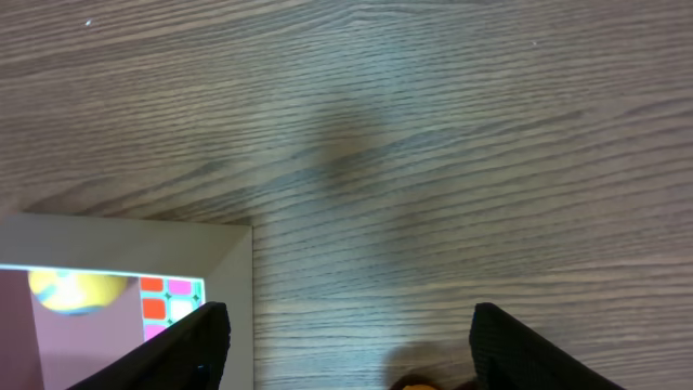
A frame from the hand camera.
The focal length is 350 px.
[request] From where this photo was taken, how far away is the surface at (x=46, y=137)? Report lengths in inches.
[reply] 10.4in
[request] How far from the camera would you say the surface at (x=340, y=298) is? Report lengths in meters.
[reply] 0.284m
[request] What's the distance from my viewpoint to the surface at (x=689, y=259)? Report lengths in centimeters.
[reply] 26.6cm
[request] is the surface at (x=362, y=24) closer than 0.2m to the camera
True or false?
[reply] false
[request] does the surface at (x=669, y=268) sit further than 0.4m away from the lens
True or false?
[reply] false
